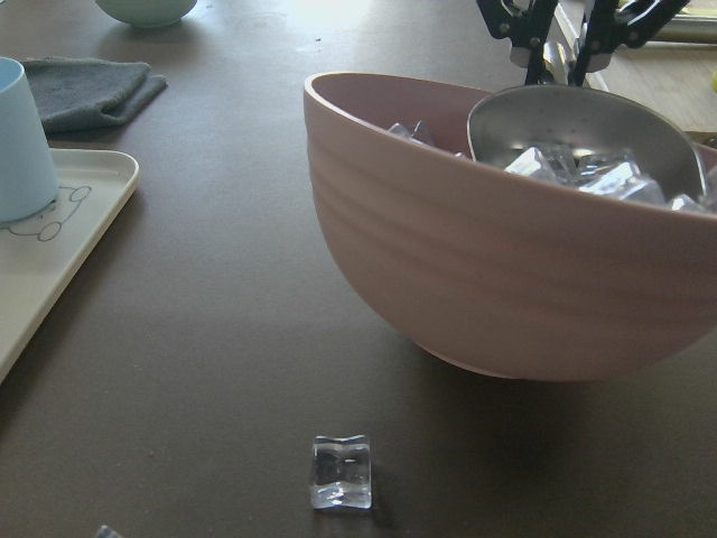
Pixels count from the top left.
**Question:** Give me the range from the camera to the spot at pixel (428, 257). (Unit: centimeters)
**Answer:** Estimated at 15.8 cm.

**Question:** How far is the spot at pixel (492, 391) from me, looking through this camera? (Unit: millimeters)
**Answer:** Somewhere near 246 mm.

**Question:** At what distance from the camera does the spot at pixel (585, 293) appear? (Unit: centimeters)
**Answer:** It's about 14.4 cm away.

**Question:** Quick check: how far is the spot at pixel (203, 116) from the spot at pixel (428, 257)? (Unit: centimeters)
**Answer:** About 35.3 cm apart.

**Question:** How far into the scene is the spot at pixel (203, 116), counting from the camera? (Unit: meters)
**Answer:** It's about 0.448 m away.

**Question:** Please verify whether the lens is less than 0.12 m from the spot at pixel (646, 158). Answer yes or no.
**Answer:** no

